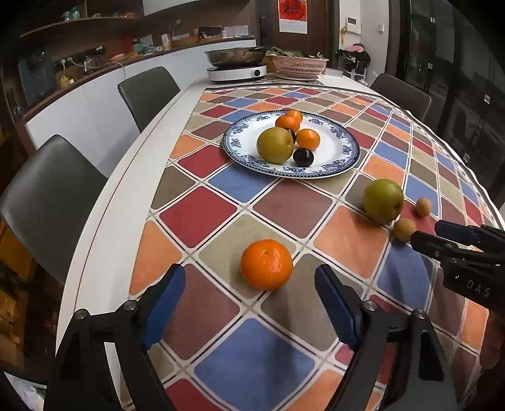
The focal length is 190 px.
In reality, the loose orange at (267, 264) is 4 cm wide.
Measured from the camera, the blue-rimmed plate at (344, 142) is 27 cm away.
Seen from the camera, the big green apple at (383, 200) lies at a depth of 16 cm.
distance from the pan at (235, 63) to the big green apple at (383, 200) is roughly 72 cm
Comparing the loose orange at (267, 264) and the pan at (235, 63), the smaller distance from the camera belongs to the loose orange.
